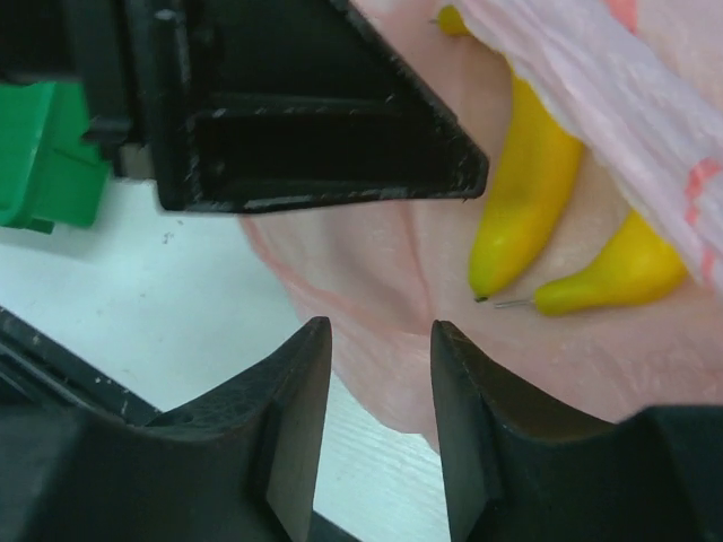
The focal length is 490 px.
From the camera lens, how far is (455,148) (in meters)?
0.13

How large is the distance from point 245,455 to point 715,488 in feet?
0.16

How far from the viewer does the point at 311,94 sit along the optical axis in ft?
0.41

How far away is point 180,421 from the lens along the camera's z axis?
0.240 feet

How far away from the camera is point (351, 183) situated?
134 millimetres

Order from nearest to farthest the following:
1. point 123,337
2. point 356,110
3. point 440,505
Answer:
1. point 356,110
2. point 440,505
3. point 123,337

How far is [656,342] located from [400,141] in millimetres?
150

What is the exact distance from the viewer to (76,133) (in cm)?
37.7

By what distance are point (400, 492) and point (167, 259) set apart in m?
0.23

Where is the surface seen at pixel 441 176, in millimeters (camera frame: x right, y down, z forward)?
(23, -26, 136)

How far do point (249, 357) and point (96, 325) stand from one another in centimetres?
15.2

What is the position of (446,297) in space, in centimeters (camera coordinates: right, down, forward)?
(4.4, 1.4, 25.1)

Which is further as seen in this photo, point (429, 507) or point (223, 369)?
point (223, 369)

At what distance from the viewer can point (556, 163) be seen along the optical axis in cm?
22.4

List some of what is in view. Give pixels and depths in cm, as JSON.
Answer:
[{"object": "thin translucent pink plastic bag", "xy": [389, 271], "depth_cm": 27.0}]

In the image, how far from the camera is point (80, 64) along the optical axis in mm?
114

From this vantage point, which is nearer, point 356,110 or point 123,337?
point 356,110

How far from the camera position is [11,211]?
14.20 inches
